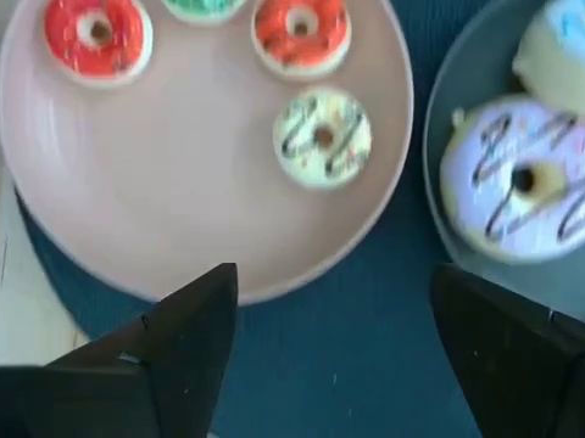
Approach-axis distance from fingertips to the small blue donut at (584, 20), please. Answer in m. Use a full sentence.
The gripper's remaining advance to be level with the small blue donut at (584, 20) is 0.108 m.
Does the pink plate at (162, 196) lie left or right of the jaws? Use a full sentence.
Measured against the claw, the pink plate at (162, 196) lies left.
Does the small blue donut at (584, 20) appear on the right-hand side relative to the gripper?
Yep
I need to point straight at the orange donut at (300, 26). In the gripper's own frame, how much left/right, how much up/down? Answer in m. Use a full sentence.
To center the orange donut at (300, 26) on the tool axis, the gripper moves 0.013 m left and 0.076 m up.
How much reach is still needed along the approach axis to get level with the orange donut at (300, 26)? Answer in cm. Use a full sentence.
Only counting the approach direction, the orange donut at (300, 26) is forward of the fingertip plane by 12.0 cm.
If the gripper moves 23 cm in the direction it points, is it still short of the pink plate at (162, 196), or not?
Nope
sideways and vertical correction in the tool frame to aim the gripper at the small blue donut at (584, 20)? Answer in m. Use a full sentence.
The sideways and vertical offset from the gripper's axis to the small blue donut at (584, 20) is 0.119 m right and 0.078 m up.
